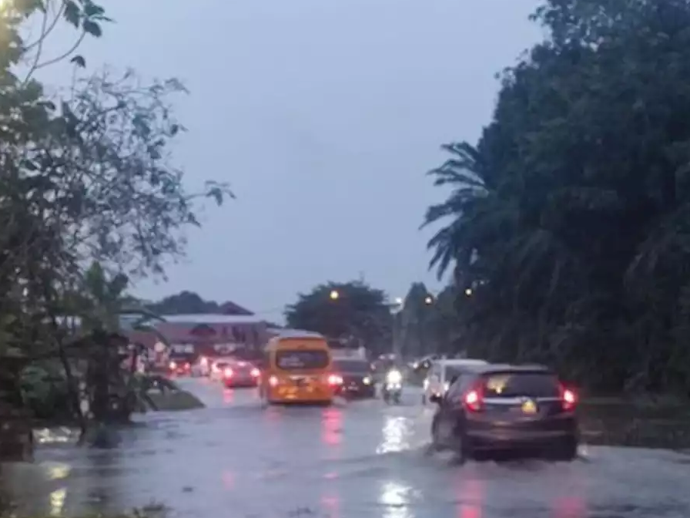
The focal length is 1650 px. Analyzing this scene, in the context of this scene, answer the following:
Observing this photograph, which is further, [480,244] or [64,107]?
[480,244]

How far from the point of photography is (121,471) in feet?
85.6

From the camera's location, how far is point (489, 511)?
716 inches

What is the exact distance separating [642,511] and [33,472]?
1135cm

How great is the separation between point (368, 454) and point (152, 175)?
10645 millimetres

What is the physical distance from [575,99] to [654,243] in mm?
7372

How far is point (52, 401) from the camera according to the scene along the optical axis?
142 ft

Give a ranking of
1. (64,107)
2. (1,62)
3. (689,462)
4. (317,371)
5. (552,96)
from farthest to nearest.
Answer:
(552,96) > (317,371) > (64,107) > (689,462) > (1,62)

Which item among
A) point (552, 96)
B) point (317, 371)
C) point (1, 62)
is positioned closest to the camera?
point (1, 62)

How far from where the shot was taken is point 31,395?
42.0 m

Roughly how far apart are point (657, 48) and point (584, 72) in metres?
4.11

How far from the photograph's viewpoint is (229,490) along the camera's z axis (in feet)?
70.9

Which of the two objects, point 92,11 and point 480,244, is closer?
point 92,11

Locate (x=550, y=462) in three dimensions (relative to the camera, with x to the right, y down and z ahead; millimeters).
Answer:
(3142, 3107, 25159)

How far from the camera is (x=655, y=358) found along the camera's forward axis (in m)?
60.7

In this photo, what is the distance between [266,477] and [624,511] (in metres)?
6.96

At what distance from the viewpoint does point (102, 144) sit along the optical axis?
1342 inches

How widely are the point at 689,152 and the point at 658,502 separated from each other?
33.1m

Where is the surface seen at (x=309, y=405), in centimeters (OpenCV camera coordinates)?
(-113, 471, 5333)

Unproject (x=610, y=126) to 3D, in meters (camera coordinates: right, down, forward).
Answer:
(9.03, -4.50, 56.21)

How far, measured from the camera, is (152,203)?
1438 inches

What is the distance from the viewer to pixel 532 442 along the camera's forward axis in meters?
25.3

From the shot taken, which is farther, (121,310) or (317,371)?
(317,371)
